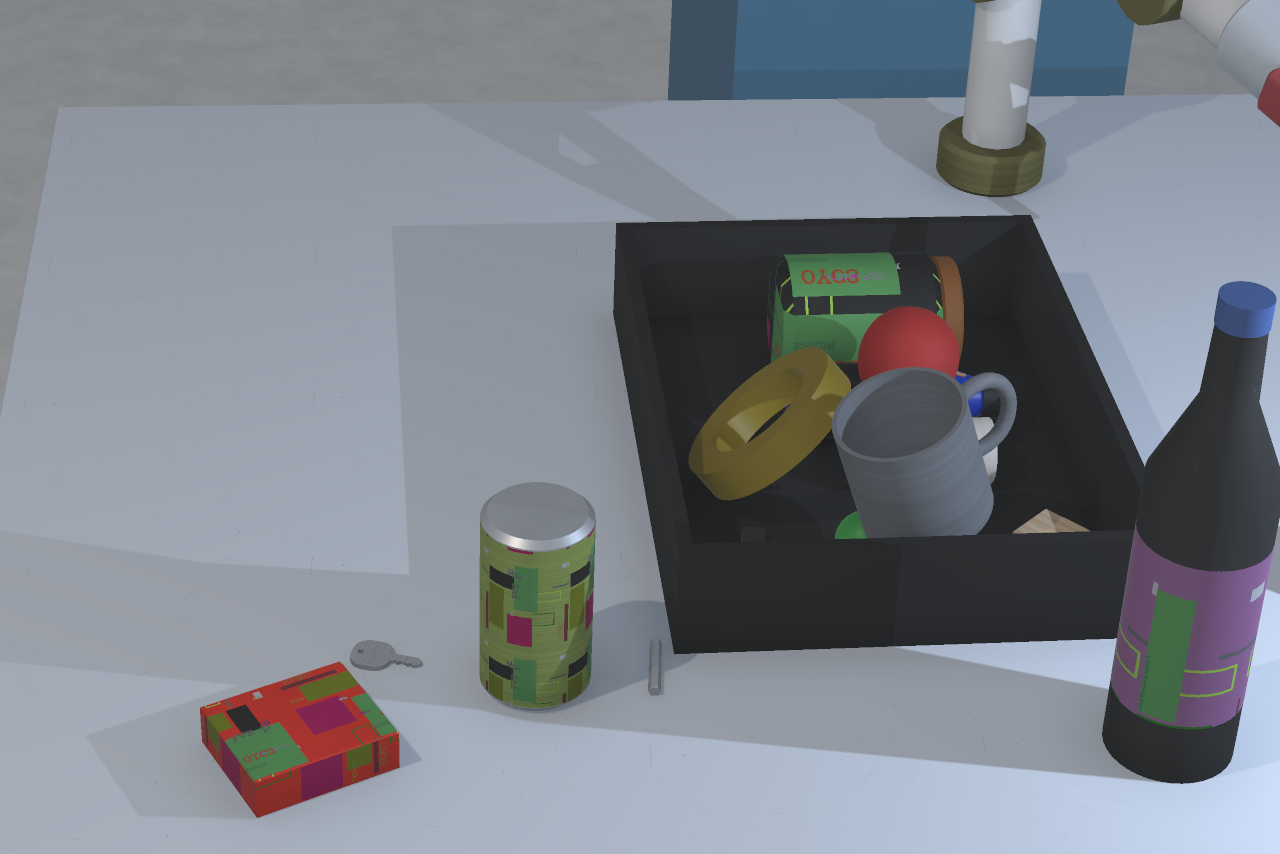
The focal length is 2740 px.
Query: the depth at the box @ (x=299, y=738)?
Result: 153cm
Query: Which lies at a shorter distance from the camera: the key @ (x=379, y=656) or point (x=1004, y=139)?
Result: The key @ (x=379, y=656)
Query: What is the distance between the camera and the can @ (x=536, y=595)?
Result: 155cm
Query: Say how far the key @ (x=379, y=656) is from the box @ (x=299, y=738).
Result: 11cm
